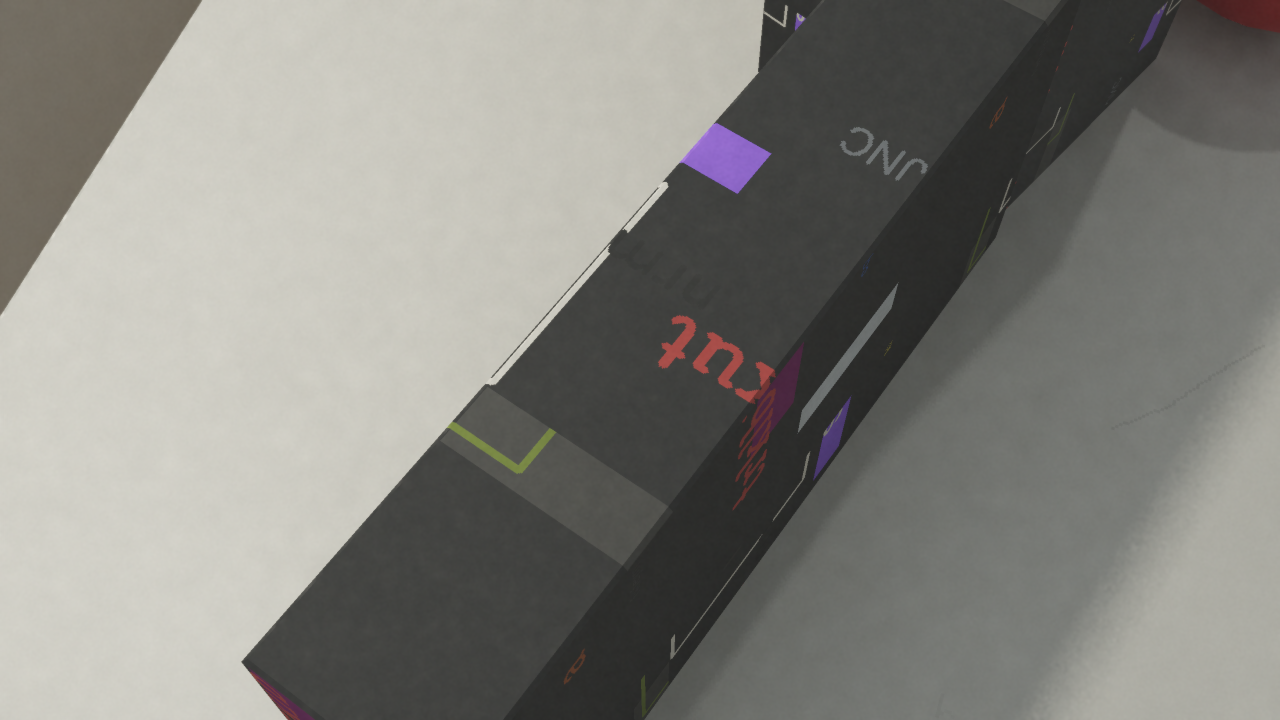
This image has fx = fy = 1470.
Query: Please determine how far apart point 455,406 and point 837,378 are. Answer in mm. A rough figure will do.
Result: around 96 mm
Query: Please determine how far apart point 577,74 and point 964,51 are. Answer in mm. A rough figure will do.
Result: around 137 mm
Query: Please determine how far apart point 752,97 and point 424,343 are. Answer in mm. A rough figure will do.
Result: around 114 mm
